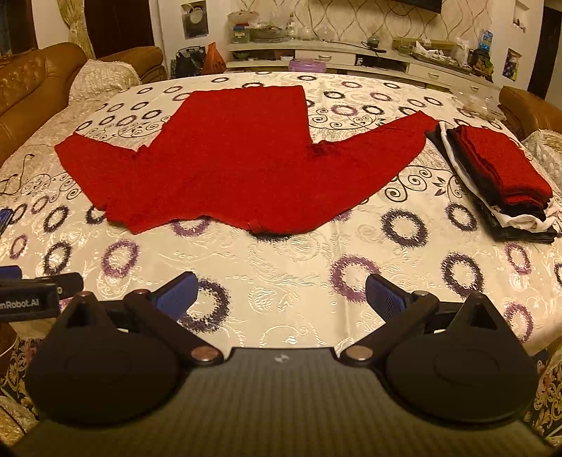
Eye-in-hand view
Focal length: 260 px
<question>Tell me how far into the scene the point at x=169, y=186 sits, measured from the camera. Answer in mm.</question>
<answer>380</answer>
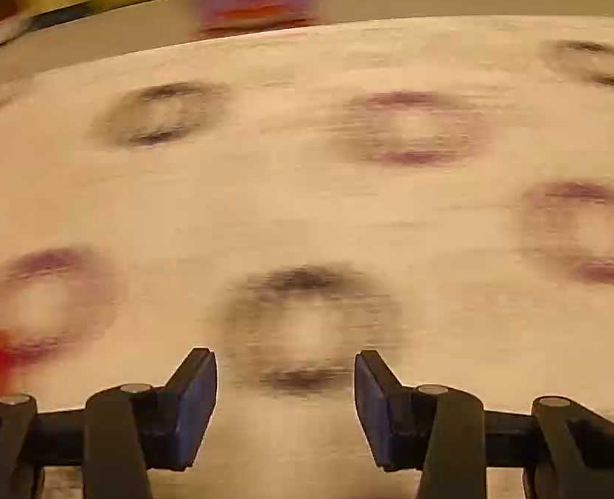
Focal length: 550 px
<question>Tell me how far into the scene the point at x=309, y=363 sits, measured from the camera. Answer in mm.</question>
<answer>198</answer>
